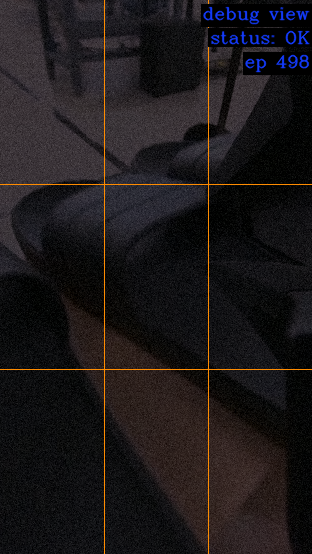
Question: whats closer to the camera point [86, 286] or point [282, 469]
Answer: Point [282, 469]

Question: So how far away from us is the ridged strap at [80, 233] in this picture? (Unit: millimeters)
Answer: 163mm

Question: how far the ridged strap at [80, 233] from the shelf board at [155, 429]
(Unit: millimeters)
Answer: 99mm

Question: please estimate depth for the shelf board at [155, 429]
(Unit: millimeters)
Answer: 143mm

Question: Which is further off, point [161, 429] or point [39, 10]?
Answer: Point [39, 10]

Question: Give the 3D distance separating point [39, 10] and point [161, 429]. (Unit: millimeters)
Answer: 3624mm

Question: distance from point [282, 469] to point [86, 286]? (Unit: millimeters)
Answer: 120mm

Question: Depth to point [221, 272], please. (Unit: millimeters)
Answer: 89mm

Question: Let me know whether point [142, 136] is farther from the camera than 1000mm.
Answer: Yes

